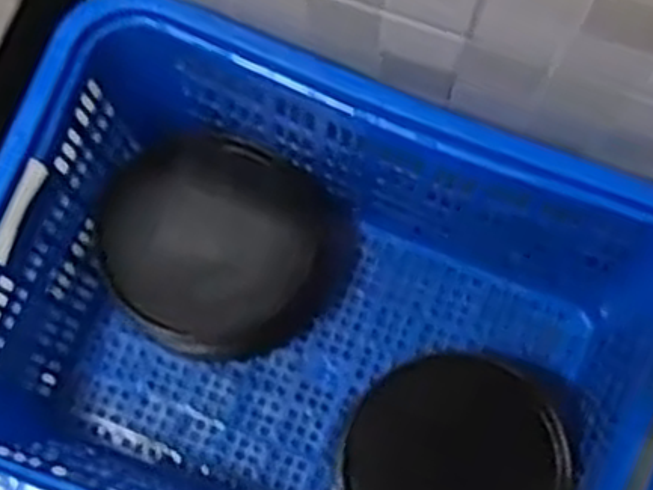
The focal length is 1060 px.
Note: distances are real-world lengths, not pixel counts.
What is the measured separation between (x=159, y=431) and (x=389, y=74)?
50.5cm

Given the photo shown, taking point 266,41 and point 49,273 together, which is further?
point 49,273

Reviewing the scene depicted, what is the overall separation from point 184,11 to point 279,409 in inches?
19.32

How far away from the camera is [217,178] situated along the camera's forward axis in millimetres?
1155

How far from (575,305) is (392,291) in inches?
8.34

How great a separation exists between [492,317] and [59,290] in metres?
0.493

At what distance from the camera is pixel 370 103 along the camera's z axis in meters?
0.969

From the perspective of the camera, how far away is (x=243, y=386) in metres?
1.231

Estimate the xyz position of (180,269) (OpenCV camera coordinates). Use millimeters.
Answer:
(-160, 27, 1155)

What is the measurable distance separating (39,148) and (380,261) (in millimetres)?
423

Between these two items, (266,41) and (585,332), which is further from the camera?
(585,332)

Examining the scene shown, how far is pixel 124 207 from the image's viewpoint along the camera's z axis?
115.0 cm

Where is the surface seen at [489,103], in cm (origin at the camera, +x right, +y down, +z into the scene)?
(15.1, -13.1, 98.0)

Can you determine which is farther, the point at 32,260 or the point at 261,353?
the point at 261,353

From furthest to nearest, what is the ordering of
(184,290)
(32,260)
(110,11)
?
(184,290) → (32,260) → (110,11)

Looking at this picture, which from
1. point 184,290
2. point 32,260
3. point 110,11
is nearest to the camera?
point 110,11

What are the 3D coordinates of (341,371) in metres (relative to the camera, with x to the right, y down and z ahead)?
(0.018, 0.149, 1.237)

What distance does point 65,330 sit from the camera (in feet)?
3.865

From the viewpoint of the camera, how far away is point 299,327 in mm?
1229

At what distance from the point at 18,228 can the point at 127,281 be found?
201mm

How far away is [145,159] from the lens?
1148 mm

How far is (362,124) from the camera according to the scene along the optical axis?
97.6cm

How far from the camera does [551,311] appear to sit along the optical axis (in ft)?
4.014
